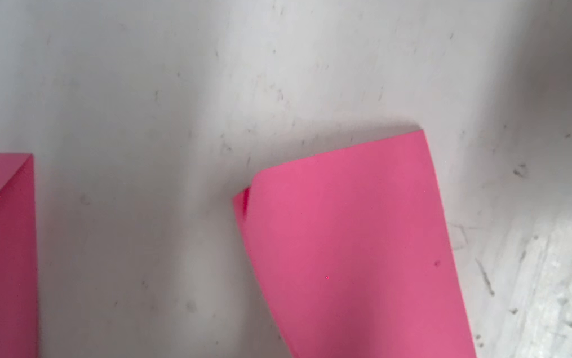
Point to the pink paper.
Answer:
[376,296]

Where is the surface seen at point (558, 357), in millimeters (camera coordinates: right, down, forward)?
(82, 50, 104)

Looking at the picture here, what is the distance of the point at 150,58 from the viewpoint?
0.128 m

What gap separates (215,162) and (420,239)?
0.221ft

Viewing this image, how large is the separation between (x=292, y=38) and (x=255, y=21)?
0.012 meters

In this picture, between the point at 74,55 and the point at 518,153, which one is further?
the point at 74,55

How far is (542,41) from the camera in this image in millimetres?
100

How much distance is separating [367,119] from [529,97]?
0.046 metres

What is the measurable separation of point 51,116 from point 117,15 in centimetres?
3.9

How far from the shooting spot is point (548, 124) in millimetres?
101

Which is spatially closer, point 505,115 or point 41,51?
point 505,115

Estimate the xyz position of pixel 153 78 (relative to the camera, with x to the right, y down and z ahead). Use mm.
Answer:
(-41, -30, 128)

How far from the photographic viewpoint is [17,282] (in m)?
0.144

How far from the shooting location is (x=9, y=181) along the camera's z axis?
14.2 centimetres

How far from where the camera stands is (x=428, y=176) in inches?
4.27

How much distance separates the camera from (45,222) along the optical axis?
0.141 m

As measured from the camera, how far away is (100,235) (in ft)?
0.446
